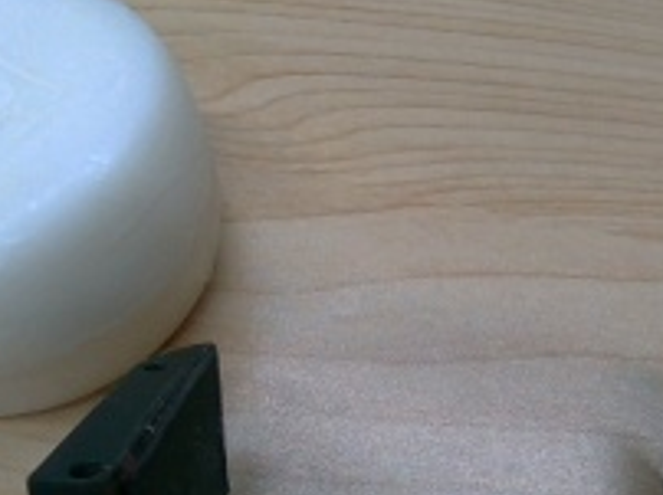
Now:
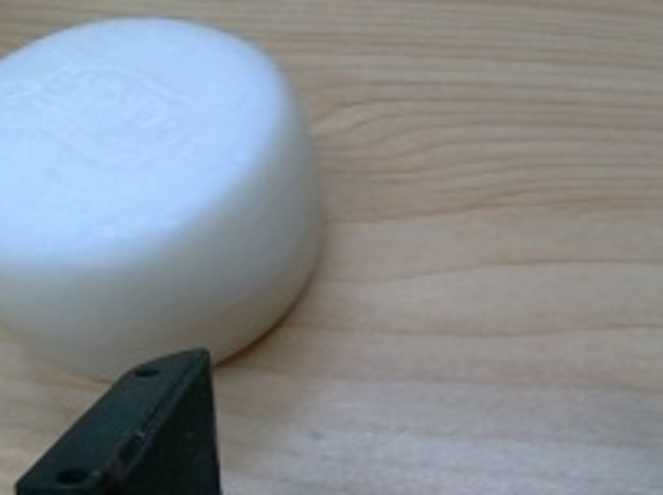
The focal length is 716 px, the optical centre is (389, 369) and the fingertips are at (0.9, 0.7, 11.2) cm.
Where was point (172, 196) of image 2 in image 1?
[14, 204]
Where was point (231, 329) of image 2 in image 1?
[102, 359]
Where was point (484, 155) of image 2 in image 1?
[413, 144]
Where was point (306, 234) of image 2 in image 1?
[199, 238]
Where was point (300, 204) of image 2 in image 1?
[188, 204]
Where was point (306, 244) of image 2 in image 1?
[199, 250]
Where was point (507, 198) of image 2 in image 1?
[437, 196]
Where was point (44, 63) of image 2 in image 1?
out of view
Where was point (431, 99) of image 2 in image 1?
[356, 75]
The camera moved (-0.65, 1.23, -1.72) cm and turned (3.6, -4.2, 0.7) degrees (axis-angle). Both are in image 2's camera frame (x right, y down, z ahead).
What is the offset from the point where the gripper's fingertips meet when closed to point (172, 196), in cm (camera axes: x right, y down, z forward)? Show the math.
Match in image 1: (14, 204)
Lens distortion: small
Without the rotation = (14, 204) rotated by (-3.6, 4.2, -0.7) degrees = (81, 260)
Shift in x = 81 − 172 = -91 px
Pixels from centre = 81 − 389 = -308 px
Depth = (focal length × move right − pixels from centre × move ahead) ÷ shift = (716 × (-0.65) − (-308) × (-1.72)) ÷ (-91) = (-465.4 − 529.76) ÷ (-91) = -995.16 ÷ (-91) = 10.9 cm
Right of the camera = (x − centre x) × depth ÷ focal length = (172 − 389) × 10.9 ÷ 716 = -3.3 cm
Down from the camera = (y − centre y) × depth ÷ focal length = (196 − 369) × 10.9 ÷ 716 = -2.6 cm
From the fingertips = (right, down, depth) − fingertips = (-3.3, -2.6, 10.9) − (0.9, 0.7, 11.2) = (-4.2, -3.3, -0.3) cm
If I closed now, would that point be between the fingertips? no
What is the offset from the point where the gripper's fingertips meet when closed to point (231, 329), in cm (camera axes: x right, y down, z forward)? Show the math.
Match in image 1: (102, 359)
Lens distortion: small
Without the rotation = (102, 359) rotated by (-3.6, 4.2, -0.7) degrees = (161, 407)
Shift in y = 407 − 329 = 78 px
Pixels from centre = 407 − 369 = 38 px
Depth = (focal length × move down − pixels from centre × move ahead) ÷ shift = (716 × 1.23 − 38 × (-1.72)) ÷ 78 = (880.68 − (-65.36)) ÷ 78 = 946.04 ÷ 78 = 12.1 cm
Right of the camera = (x − centre x) × depth ÷ focal length = (231 − 389) × 12.1 ÷ 716 = -2.7 cm
Down from the camera = (y − centre y) × depth ÷ focal length = (329 − 369) × 12.1 ÷ 716 = -0.7 cm
From the fingertips = (right, down, depth) − fingertips = (-2.7, -0.7, 12.1) − (0.9, 0.7, 11.2) = (-3.6, -1.4, 0.9) cm
If I closed now, would that point be between the fingertips? maybe
